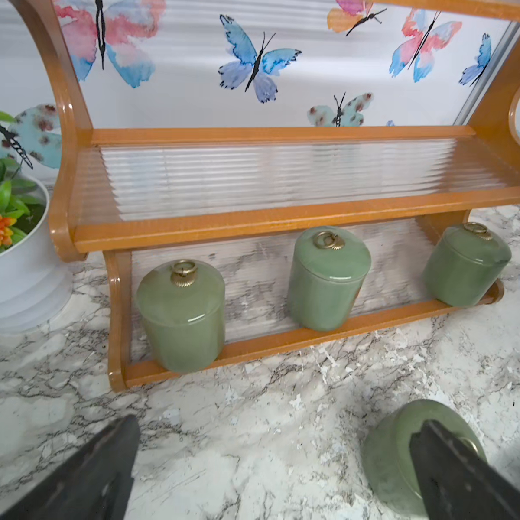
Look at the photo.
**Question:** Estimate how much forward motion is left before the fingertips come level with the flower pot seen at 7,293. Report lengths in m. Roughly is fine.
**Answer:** 0.16 metres

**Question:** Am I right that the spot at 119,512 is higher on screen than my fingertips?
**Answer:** no

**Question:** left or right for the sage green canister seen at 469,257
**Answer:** right

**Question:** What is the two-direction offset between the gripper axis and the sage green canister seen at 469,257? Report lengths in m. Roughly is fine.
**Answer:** 0.22 metres right, 0.05 metres down

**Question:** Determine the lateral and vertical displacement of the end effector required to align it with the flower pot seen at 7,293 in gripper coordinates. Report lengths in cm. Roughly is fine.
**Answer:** 23 centimetres left, 5 centimetres down

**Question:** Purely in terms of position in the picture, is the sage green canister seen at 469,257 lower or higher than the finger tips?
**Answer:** higher

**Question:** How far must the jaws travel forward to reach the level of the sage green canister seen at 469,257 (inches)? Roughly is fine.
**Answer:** 9 inches

